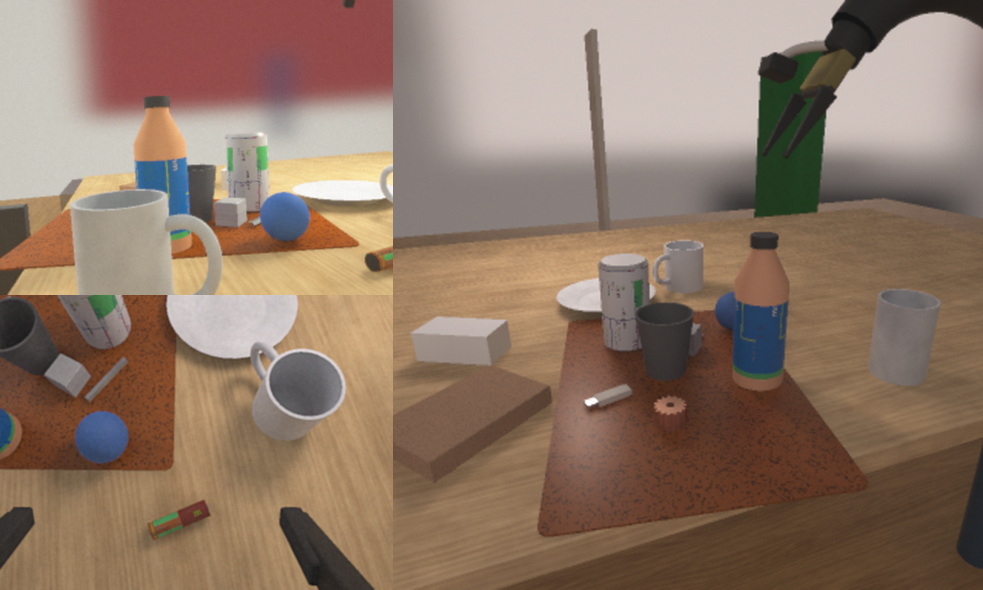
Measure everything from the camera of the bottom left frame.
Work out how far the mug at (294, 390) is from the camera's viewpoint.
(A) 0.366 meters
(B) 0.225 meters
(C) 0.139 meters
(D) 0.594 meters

(A)

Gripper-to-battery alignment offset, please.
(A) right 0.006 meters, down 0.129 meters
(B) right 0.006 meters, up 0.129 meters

(A)

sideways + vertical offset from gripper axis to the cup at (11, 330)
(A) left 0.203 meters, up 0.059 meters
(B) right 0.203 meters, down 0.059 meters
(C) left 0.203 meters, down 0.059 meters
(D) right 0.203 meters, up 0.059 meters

(A)

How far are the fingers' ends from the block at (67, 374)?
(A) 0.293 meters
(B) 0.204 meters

(A)

